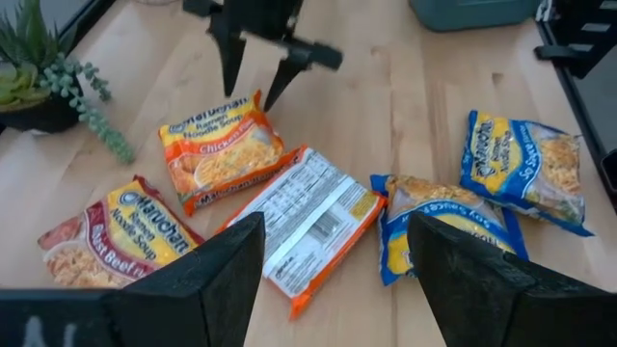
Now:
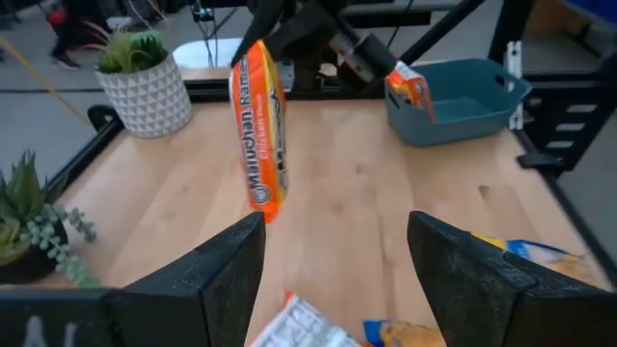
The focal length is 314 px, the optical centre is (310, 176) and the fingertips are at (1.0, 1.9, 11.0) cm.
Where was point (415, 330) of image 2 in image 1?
[417, 181]
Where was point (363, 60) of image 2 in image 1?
out of view
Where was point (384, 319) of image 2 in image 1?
[390, 174]
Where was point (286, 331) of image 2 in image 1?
[302, 175]
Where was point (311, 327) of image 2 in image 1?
[324, 173]
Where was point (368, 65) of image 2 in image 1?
out of view
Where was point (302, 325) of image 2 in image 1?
[316, 171]
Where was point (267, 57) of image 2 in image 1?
out of view
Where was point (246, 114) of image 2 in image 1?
out of view
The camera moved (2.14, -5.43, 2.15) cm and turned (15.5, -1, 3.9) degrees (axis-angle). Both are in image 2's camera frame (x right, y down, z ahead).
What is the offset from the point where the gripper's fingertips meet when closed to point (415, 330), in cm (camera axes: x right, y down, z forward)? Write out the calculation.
Same point in image 1: (417, 181)
Lens distortion: small
With the camera's turn undone = (417, 181) rotated by (-15.5, 1, -3.9) degrees = (431, 261)
Shift in y = 261 - 330 = -69 px
Pixels from centre = 261 - 176 = 85 px
Depth = (focal length * move down - pixels from centre * move ahead) / shift = (314 * (-5.43) - 85 * 2.15) / (-69) = (-1705.02 - 182.75) / (-69) = -1887.77 / (-69) = 27.4 cm
Right of the camera: about 9.2 cm
Down from the camera: about 13.6 cm
From the fingertips = (right, down, depth) - fingertips = (9.2, 13.6, 27.4) - (1.0, 1.9, 11.0) = (8.2, 11.7, 16.4) cm
If I closed now, would that point be between the fingertips? no
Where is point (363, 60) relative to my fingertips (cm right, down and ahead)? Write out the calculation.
Same point in image 1: out of view, so can't triangulate
Depth: about 25.7 cm
Right of the camera = (x - centre x) * depth / focal length = (363 - 310) * 25.7 / 314 = 4.3 cm
Down from the camera = (y - centre y) * depth / focal length = (60 - 176) * 25.7 / 314 = -9.5 cm
From the fingertips = (right, down, depth) - fingertips = (4.3, -9.5, 25.7) - (1.0, 1.9, 11.0) = (3.3, -11.4, 14.7) cm
If I closed now, would that point be between the fingertips? no
